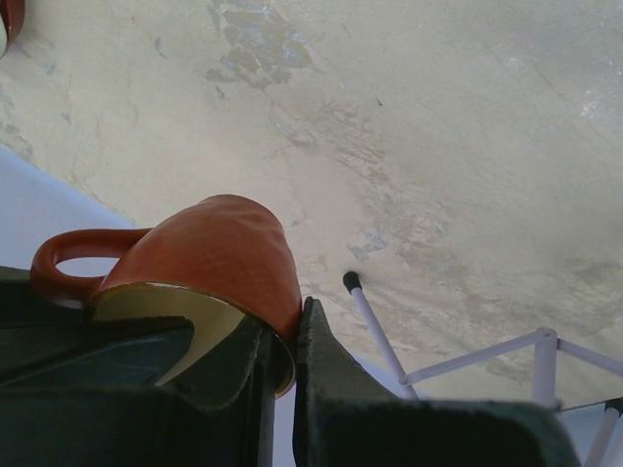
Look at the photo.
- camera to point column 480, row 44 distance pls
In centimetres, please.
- around 27.9 centimetres
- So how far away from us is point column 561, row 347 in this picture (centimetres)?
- around 40.5 centimetres
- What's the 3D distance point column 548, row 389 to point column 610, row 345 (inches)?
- around 4.5 inches
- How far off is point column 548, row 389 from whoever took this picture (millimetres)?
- around 375 millimetres
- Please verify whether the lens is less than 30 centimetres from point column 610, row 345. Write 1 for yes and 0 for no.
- 0
